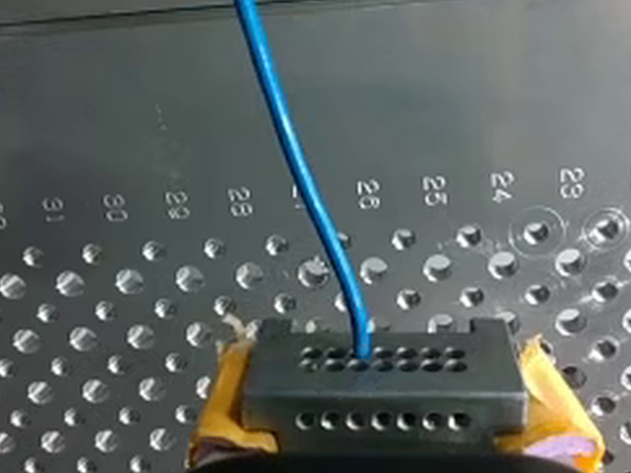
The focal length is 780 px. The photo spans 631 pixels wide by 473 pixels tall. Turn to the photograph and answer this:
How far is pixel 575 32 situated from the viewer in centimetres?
21.1

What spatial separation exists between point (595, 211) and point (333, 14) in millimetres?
95

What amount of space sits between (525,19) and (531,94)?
0.80 inches

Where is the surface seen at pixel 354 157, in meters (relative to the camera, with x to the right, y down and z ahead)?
(0.012, -0.024, 0.232)

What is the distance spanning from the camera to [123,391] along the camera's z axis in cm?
27.3

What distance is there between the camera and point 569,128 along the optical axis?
0.219 metres

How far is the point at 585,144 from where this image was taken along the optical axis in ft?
0.722

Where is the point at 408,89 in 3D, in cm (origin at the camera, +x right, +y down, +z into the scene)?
(2.7, -4.2, 22.3)

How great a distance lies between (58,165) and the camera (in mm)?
248

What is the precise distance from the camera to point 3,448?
290mm

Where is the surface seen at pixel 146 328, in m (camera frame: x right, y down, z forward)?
(-0.056, 0.031, 0.265)

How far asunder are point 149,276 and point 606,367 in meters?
0.149

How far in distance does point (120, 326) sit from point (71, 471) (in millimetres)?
65

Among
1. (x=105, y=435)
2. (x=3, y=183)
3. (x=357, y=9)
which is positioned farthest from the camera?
(x=105, y=435)

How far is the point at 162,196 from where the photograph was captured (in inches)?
9.71

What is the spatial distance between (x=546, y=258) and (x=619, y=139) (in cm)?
4.1

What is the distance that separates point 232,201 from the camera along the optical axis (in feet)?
0.798

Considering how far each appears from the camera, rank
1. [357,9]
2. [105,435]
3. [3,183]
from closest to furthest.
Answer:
[357,9], [3,183], [105,435]

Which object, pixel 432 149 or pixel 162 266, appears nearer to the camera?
pixel 432 149

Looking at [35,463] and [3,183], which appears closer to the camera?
[3,183]

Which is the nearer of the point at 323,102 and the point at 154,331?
the point at 323,102

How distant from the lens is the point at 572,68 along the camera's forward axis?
21.4 centimetres

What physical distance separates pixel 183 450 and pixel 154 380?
0.092ft
